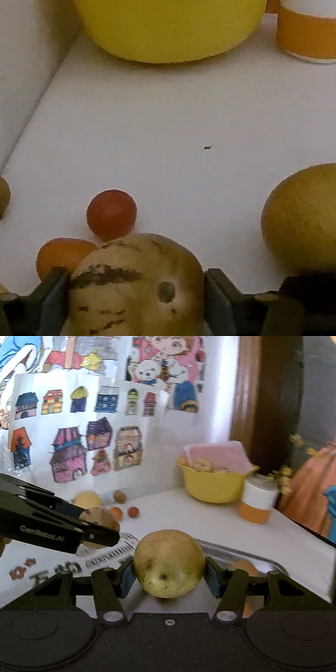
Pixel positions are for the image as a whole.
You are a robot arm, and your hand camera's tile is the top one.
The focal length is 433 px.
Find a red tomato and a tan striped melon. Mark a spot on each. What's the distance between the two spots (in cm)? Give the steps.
Red tomato: at (112, 214), depth ≈ 20.3 cm
Tan striped melon: at (135, 299), depth ≈ 13.1 cm
Offset across the image ≈ 2.3 cm
Depth offset = 20.3 - 13.1 = 7.2 cm
Total distance = √(offset across the image² + depth offset²) = √(2.3² + 7.2²) = 7.6 cm
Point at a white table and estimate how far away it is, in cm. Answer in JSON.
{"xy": [191, 120], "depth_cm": 29.5}
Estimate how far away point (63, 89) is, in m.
0.35
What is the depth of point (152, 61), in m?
0.35
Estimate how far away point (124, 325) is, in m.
0.13
